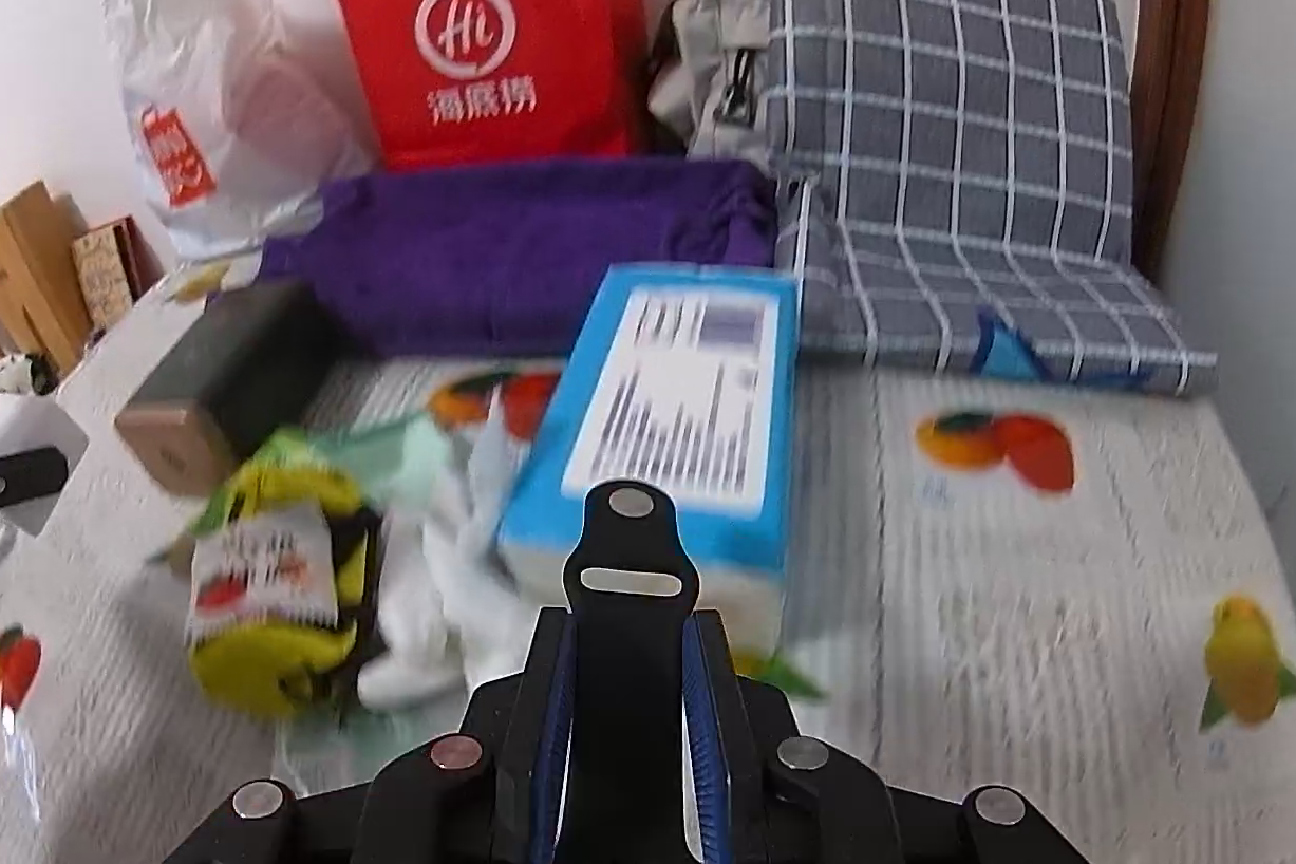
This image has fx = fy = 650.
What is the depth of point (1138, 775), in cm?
15.7
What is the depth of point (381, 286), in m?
0.412
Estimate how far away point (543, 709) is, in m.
0.084
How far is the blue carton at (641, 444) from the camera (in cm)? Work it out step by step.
Physical size ≈ 8.7 cm
Endpoints: (538, 432), (793, 464)
Size in pixels = √((793 − 538)² + (464 − 432)²) = 257 px
Depth = focal length × physical size / size in pixels = 650 × 8.7 / 257 = 22.0 cm
